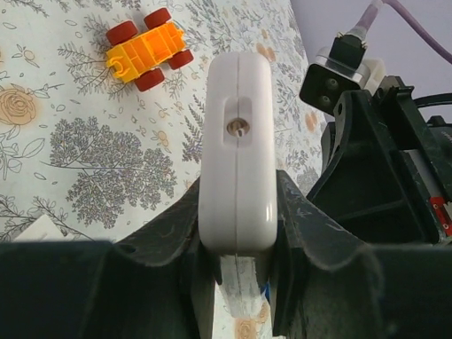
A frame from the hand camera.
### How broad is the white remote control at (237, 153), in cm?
1.6 cm

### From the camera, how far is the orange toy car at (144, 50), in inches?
14.2 in

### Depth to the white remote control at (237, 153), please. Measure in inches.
3.4 in

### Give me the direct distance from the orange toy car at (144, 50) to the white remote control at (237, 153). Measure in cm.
30.2 cm

